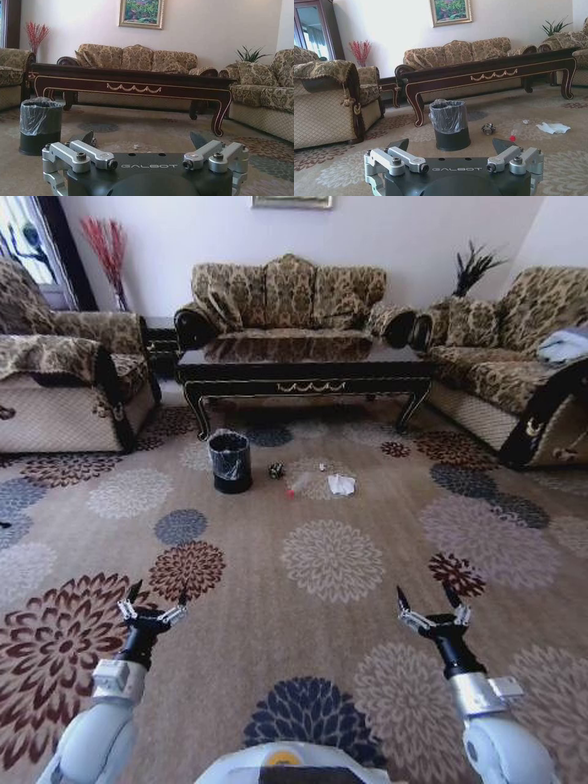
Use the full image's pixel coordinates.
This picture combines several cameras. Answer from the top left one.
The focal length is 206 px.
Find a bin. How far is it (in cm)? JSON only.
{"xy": [39, 123], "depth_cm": 106.6}
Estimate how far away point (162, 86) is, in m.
1.718
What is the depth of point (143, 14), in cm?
371.6
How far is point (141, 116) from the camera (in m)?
2.390
